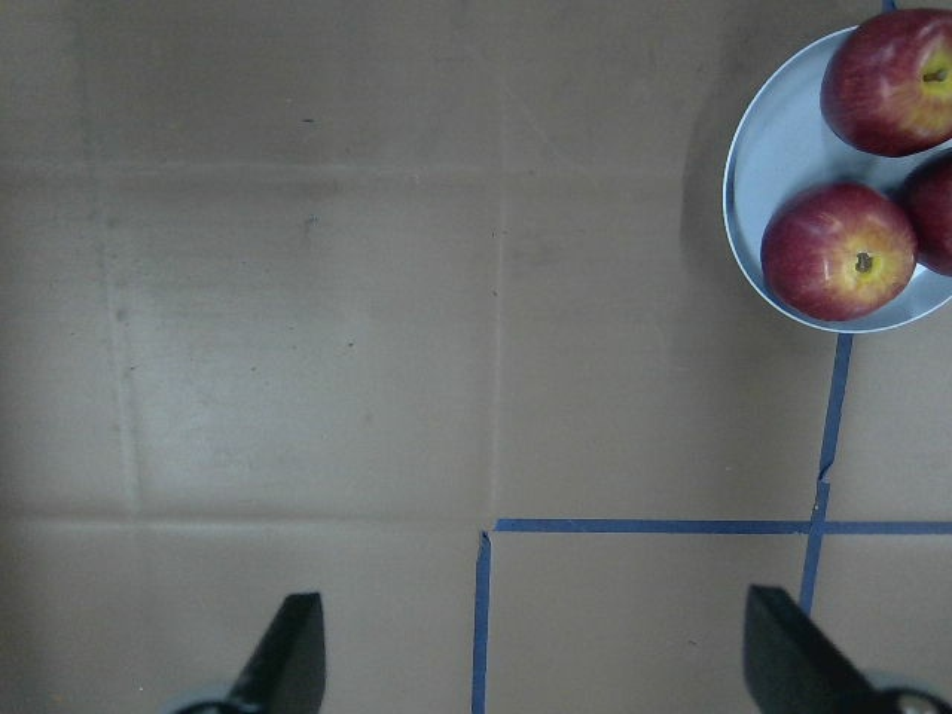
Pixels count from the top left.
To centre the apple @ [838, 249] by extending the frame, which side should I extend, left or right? right
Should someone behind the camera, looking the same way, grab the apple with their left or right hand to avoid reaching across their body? right
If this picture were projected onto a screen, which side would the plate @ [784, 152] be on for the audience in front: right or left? right
